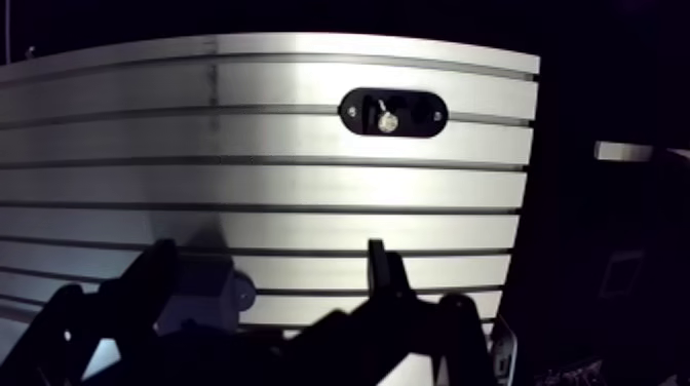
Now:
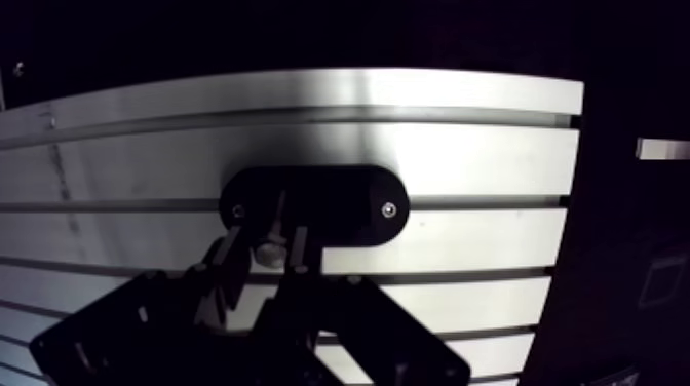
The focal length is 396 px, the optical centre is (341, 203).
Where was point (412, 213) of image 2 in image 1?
[448, 121]
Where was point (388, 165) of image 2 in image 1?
[437, 93]
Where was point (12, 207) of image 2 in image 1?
[150, 114]
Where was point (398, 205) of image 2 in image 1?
[442, 114]
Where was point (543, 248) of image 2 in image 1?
[521, 152]
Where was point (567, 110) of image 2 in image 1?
[531, 71]
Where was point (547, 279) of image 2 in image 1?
[525, 174]
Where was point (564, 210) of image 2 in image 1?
[531, 130]
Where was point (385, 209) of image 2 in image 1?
[435, 116]
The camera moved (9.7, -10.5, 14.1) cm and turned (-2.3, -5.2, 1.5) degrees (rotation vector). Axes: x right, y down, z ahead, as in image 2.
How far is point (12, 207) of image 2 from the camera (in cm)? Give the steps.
In image 1: (150, 114)
Lens distortion: too large to triangulate
Depth: about 23.2 cm
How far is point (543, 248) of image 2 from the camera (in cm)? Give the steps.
In image 1: (521, 152)
Lens distortion: too large to triangulate
Depth: about 22.8 cm
